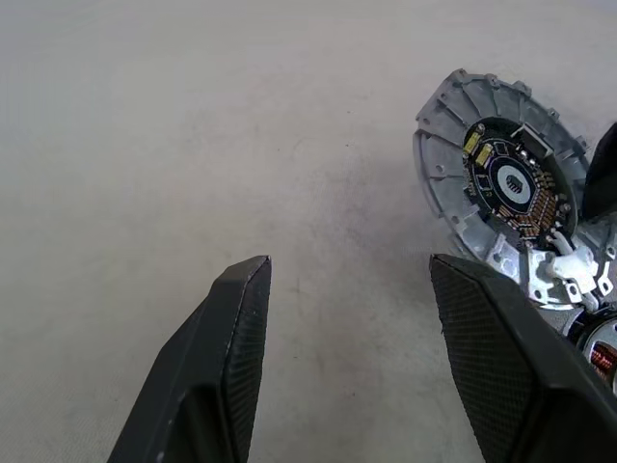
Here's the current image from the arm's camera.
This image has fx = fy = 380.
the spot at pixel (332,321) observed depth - 142 mm.
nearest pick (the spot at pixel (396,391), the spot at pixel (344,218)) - The spot at pixel (396,391).
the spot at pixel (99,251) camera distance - 147 mm.
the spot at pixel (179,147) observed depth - 186 mm.
